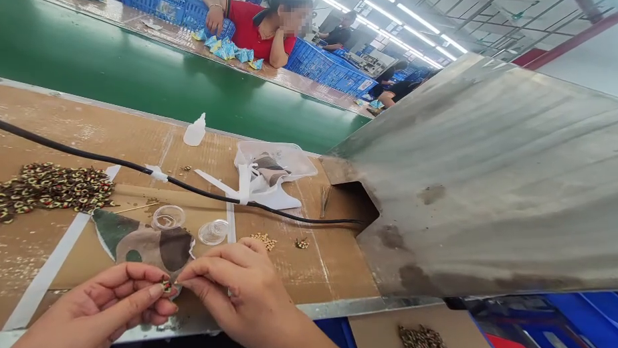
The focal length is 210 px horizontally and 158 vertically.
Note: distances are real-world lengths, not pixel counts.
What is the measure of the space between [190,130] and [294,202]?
26.7cm

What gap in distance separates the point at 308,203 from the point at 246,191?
0.18 metres

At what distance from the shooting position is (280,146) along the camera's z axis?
1.626 feet

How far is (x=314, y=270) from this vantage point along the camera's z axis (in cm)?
37.8

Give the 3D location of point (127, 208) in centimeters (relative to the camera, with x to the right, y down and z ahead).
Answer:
(-23.8, 6.5, 24.4)

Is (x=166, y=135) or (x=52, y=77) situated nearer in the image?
(x=166, y=135)

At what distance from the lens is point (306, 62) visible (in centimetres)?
153.8

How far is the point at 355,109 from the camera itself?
1569 mm

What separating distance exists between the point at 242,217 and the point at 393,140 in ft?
1.16

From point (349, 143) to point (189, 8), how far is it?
1.16 m

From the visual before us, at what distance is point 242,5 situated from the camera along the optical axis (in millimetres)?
885

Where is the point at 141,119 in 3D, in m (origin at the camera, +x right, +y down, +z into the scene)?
(-0.326, -0.138, 0.338)

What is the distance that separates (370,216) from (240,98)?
4.305 ft

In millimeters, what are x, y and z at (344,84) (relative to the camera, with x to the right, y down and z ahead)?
(255, -849, 1546)

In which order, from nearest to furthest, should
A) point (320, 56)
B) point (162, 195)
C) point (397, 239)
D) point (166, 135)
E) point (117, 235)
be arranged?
1. point (117, 235)
2. point (162, 195)
3. point (166, 135)
4. point (397, 239)
5. point (320, 56)

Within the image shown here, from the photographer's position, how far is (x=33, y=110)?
22.2 centimetres

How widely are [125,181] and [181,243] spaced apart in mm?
144

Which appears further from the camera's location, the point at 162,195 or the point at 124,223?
the point at 162,195

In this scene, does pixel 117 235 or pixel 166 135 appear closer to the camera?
pixel 117 235

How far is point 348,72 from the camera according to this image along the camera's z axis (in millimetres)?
1500

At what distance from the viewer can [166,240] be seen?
0.821ft

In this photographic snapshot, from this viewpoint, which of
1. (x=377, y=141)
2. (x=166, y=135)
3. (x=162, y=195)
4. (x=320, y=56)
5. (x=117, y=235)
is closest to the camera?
(x=117, y=235)

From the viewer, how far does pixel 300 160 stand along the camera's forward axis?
0.53 m
